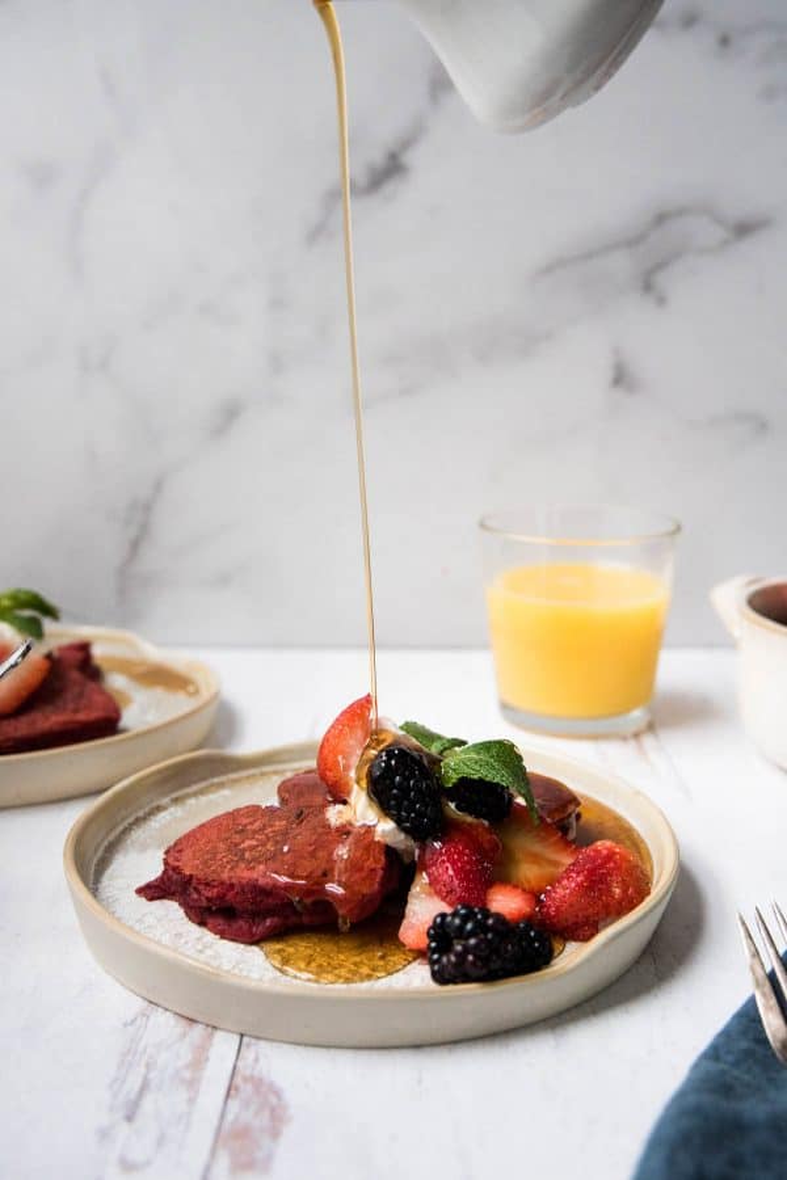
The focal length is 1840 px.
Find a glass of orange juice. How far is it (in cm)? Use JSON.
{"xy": [577, 615], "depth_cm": 73.0}
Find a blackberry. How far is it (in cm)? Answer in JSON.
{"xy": [484, 947], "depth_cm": 50.9}
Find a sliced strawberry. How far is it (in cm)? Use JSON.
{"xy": [593, 892], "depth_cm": 54.8}
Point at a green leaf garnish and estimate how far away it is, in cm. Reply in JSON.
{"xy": [489, 767], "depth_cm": 57.0}
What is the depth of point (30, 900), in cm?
59.3
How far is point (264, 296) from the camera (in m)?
0.823
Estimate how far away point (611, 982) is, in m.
0.537
